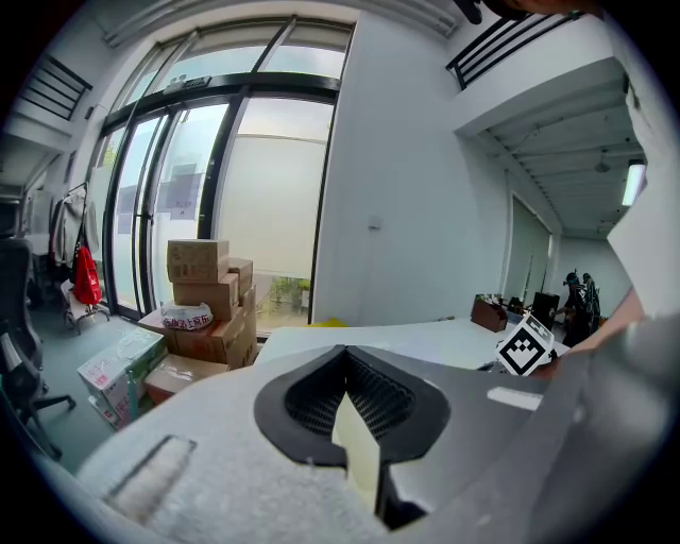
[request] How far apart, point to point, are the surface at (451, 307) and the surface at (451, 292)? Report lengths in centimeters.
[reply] roughly 16.1 centimeters
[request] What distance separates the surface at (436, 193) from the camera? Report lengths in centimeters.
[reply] Roughly 116.5 centimeters from the viewpoint.
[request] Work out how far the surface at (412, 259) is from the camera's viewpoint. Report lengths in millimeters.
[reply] About 1204 millimeters from the camera.
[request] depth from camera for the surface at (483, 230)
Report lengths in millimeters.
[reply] Maybe 1358 millimeters.
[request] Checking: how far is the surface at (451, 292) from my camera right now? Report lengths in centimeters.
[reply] I'd say 135.2 centimeters.
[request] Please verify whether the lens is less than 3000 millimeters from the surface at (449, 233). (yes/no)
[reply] Yes.
